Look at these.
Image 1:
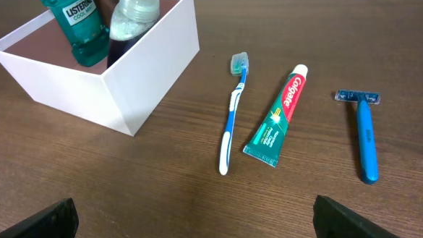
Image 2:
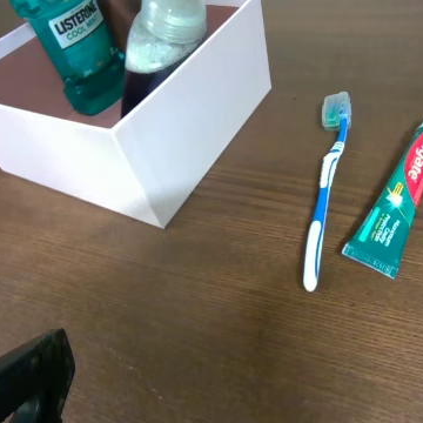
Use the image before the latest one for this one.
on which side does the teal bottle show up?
left

